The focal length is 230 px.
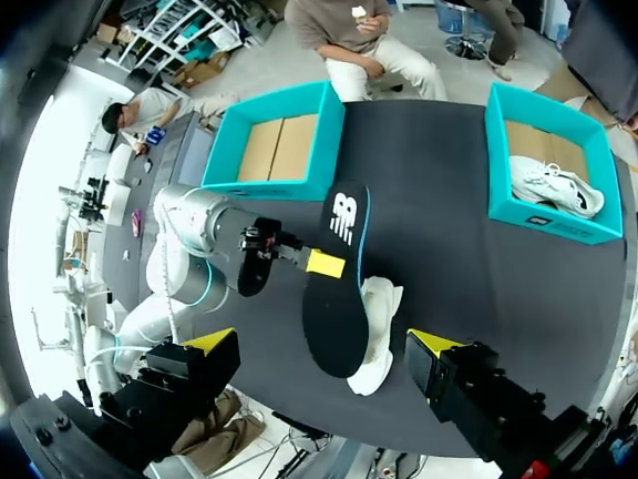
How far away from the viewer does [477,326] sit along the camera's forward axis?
0.408 meters

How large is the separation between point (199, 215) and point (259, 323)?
1.430 ft

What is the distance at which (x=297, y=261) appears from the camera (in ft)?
0.884

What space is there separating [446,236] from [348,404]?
1.612ft

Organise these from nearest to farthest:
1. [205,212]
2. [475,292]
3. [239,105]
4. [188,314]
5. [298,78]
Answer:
[205,212] → [188,314] → [475,292] → [239,105] → [298,78]

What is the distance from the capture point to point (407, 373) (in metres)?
0.459

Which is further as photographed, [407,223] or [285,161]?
[285,161]

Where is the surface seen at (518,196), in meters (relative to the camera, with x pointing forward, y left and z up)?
(0.370, -0.443, 0.101)

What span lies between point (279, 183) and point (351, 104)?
1.168 ft

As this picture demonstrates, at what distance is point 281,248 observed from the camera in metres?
0.279

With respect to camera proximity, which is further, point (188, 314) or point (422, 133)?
point (422, 133)

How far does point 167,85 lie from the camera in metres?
2.334

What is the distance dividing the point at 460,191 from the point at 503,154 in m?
0.154

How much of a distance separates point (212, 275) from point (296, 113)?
1.833 ft

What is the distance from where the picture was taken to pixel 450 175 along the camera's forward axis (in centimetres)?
47.8

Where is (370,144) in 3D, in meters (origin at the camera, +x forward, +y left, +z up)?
(0.574, -0.136, 0.253)

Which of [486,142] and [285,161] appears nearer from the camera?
[486,142]

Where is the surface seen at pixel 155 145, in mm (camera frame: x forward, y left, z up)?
(1220, 1125, 657)

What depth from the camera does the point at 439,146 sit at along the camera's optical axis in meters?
0.495

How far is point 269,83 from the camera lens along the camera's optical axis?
6.399 ft

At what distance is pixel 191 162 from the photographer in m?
1.115

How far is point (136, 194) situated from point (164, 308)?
1.382 metres

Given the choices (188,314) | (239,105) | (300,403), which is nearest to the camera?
(188,314)
